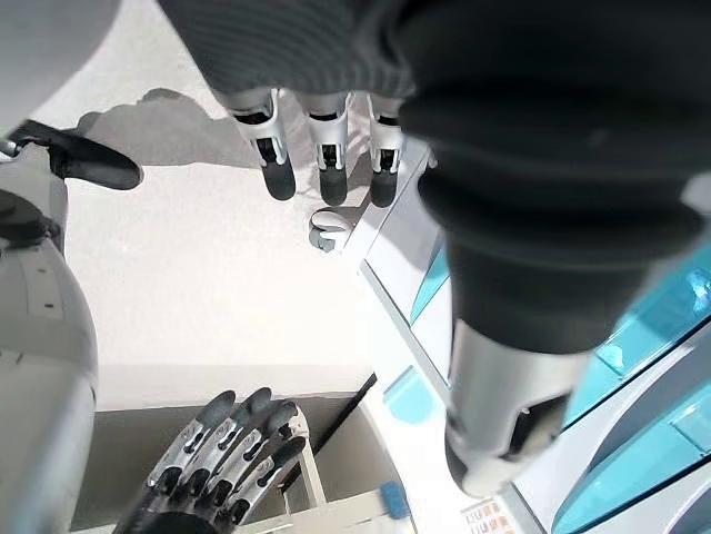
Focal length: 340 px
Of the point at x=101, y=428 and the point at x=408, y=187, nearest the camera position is the point at x=408, y=187.
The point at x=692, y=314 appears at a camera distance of eleven inches.
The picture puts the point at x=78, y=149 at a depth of twenty-four inches.
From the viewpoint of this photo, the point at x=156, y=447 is forty-six inches away.
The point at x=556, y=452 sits fourteen inches from the camera.
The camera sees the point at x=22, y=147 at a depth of twenty-two inches.
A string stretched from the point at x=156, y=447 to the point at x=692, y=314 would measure fifty-five inches.
